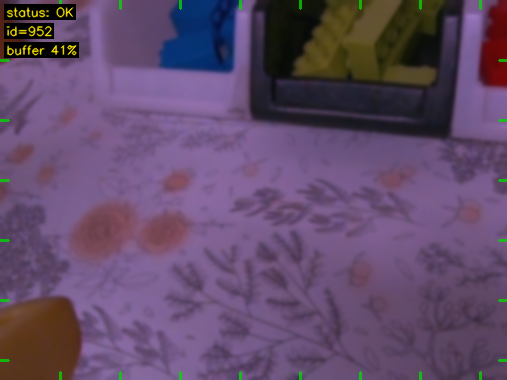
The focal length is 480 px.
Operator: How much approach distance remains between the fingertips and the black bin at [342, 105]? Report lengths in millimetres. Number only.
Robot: 191
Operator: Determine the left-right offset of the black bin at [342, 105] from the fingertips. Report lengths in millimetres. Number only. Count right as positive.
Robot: +21
